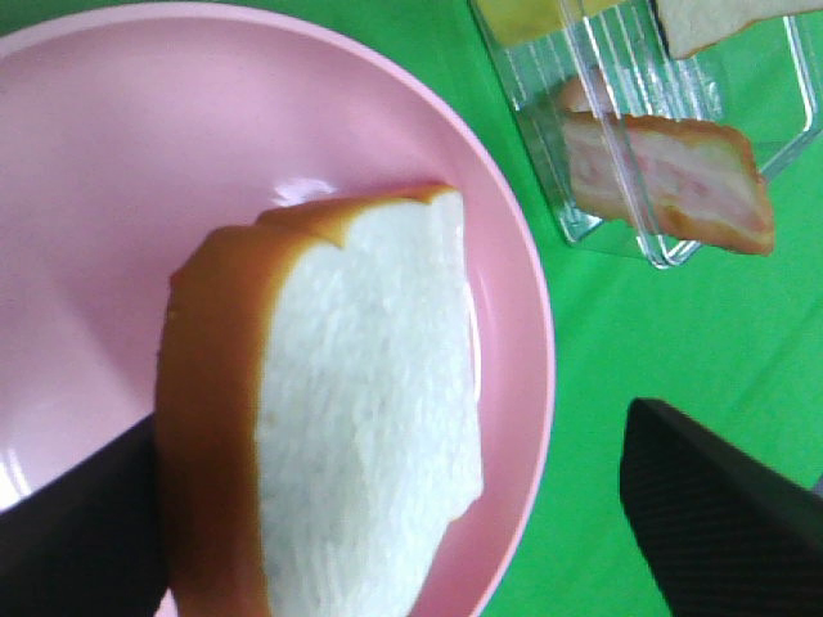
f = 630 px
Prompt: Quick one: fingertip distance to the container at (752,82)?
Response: About 28.4 centimetres.

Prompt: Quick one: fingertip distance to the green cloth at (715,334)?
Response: About 26.7 centimetres.

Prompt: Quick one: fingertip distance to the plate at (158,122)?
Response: About 10.8 centimetres.

